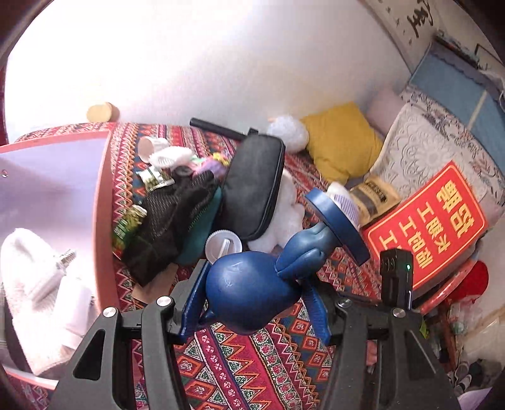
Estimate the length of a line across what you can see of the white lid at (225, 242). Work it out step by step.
True size ≈ 5.8 cm
Edge pixels: (205, 251), (238, 237)
Size in pixels = √((238 − 205)² + (251 − 237)²) = 36 px
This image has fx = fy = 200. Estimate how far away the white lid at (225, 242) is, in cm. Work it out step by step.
Depth = focal length × true size ÷ size in pixels = 200 × 5.8 ÷ 36 = 32.2 cm
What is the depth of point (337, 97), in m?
0.725
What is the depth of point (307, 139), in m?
0.741
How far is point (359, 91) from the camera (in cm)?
71.9
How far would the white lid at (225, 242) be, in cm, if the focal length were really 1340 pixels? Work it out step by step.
Depth = focal length × true size ÷ size in pixels = 1340 × 5.8 ÷ 36 = 215.9 cm
